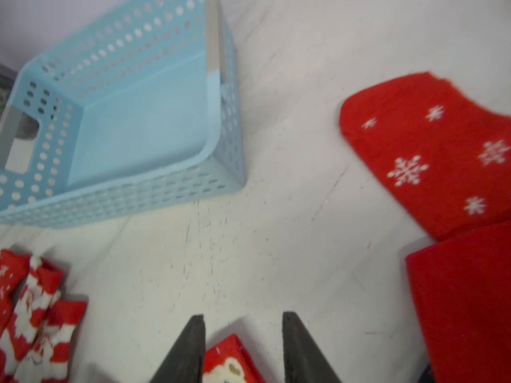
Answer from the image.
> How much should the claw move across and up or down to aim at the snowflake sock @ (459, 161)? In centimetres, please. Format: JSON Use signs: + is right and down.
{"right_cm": 15.1, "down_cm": -3.8}
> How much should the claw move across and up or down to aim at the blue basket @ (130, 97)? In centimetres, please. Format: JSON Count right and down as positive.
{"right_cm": -16.6, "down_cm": -6.3}
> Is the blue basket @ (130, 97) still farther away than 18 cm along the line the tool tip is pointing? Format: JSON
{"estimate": true}
